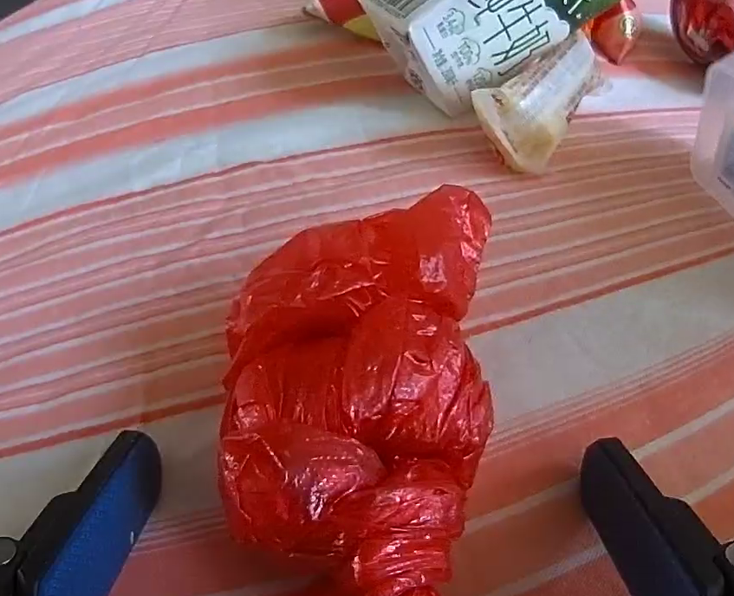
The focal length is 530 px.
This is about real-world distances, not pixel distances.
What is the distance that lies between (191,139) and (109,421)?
112 millimetres

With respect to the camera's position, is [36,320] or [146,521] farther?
[36,320]

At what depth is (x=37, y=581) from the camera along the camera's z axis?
6.2cm

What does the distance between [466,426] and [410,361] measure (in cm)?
1.4

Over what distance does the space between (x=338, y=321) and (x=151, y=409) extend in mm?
64

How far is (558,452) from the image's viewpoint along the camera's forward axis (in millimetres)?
119

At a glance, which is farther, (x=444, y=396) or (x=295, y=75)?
(x=295, y=75)

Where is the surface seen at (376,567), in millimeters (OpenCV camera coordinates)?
(1, 40, 74)

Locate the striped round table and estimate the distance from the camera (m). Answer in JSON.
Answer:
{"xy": [27, 205], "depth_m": 0.168}

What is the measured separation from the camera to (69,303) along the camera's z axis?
0.143 meters

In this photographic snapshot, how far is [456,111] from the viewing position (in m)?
0.193

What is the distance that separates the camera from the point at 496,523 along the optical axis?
0.357ft

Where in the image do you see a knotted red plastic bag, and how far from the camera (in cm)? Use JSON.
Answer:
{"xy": [365, 404], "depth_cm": 8.0}

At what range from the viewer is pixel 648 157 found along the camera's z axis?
190 millimetres

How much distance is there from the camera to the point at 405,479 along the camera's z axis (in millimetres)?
79

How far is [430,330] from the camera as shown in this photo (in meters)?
0.085

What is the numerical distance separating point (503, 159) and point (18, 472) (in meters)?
0.179

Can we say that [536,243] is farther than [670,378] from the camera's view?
Yes

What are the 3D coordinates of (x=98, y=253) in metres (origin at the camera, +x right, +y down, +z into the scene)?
(-0.084, -0.014, 0.154)
